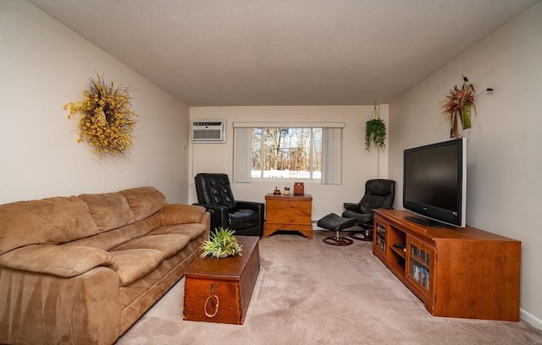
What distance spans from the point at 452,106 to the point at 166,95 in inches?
153

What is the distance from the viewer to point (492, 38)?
89.4 inches

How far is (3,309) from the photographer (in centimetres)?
147

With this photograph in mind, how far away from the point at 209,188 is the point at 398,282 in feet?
9.68

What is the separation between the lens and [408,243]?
7.92ft

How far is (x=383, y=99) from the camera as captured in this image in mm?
4379

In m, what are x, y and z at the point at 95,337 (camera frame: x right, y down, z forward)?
(-0.99, 0.93, 1.43)

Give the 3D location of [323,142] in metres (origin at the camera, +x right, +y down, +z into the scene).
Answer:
(1.00, -0.57, 4.83)

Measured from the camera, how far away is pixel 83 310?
140 cm

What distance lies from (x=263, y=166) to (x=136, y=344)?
145 inches

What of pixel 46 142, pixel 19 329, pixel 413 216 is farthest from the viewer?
pixel 413 216

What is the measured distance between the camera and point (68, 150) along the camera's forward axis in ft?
7.63

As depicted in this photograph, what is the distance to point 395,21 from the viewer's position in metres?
2.07

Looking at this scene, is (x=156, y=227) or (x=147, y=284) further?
(x=156, y=227)

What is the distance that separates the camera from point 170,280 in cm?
229

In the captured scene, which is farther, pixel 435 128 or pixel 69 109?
pixel 435 128

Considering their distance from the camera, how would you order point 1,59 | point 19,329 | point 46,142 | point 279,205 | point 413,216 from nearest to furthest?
point 19,329
point 1,59
point 46,142
point 413,216
point 279,205

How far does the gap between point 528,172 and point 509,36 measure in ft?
3.72

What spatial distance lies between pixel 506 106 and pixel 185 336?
3.04 meters

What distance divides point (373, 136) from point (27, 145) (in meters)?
4.52

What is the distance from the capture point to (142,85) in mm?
3410

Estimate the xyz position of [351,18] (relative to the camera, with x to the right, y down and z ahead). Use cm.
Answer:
(64, -123, 203)

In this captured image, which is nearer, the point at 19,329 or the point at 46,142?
the point at 19,329
